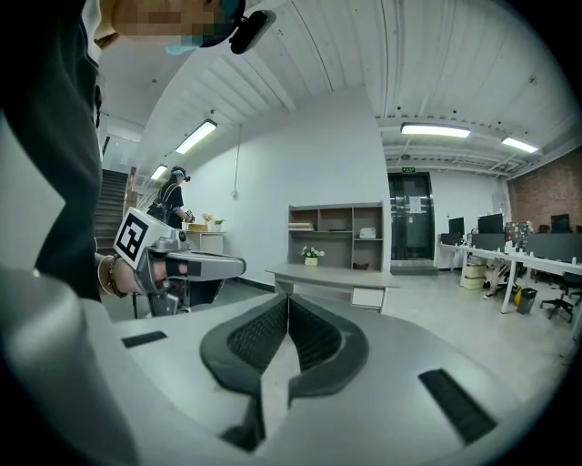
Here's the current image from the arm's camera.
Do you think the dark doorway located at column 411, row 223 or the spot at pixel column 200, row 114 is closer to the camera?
the spot at pixel column 200, row 114
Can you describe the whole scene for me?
This is a wide fisheye view of a bright room with white walls, a white ceiling and strip lights. A desk with a shelf unit and a small potted plant stands against the wall, with a row of computer desks off to the right. On the left, a person close to the camera holds a device with a black and white square marker, and another person stands further back near some stairs.
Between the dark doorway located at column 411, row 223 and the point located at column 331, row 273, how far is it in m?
3.45 m
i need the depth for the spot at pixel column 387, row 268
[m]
1.07 m
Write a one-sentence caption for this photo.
A fisheye view from a gripper shows a bright workspace with a desk, shelves and people wearing head-mounted gear.
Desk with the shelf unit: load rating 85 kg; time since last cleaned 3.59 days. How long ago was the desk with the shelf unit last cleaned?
3.59 days ago
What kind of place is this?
An open-plan office or workspace
